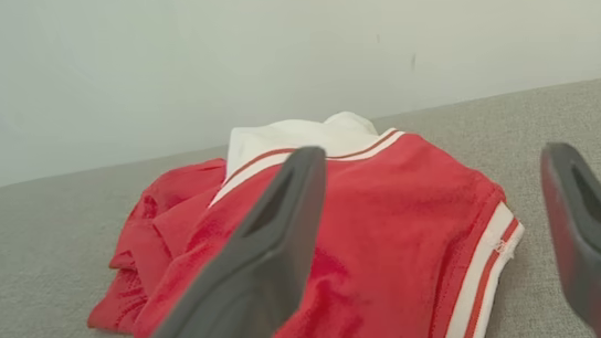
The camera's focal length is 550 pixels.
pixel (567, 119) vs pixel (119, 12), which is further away Pixel (119, 12)
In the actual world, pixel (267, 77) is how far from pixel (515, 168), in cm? 41.9 centimetres
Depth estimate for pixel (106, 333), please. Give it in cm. 34.2 centimetres
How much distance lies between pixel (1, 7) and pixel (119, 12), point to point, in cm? 15.9 centimetres
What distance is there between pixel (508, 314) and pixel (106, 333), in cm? 22.5 centimetres
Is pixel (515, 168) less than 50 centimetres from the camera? Yes
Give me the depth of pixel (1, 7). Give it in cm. 77.0 centimetres
